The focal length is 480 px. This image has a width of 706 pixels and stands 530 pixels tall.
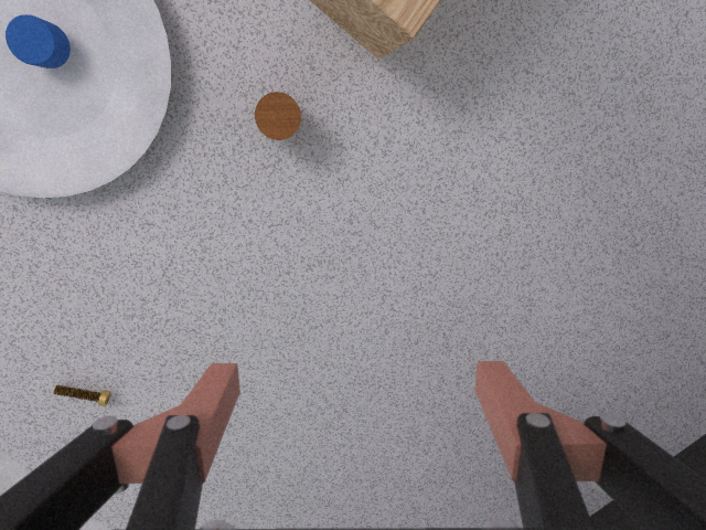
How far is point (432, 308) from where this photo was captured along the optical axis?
0.404 metres

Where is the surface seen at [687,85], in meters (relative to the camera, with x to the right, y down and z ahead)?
(0.264, -0.141, 0.379)

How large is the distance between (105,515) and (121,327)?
0.180 m

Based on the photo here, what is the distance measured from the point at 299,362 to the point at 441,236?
6.19 inches

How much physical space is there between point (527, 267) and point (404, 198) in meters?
0.125

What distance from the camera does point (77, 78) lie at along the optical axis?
1.031 ft

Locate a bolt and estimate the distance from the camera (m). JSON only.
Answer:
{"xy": [83, 394], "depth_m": 0.374}

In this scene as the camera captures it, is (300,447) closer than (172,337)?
No

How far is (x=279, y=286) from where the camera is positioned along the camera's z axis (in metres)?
0.380

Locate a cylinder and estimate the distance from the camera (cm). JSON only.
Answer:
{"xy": [277, 116], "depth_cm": 29.9}

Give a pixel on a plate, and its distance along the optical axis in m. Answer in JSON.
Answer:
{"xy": [23, 105], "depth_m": 0.314}

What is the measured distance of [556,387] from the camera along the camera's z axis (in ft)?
1.464

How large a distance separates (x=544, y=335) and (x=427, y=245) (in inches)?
5.56

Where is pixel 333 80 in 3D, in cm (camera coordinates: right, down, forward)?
(-1.3, -13.1, 34.1)

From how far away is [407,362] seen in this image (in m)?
0.416

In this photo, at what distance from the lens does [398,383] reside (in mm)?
421

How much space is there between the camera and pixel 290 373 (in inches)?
15.89

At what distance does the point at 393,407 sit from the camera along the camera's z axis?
1.403ft
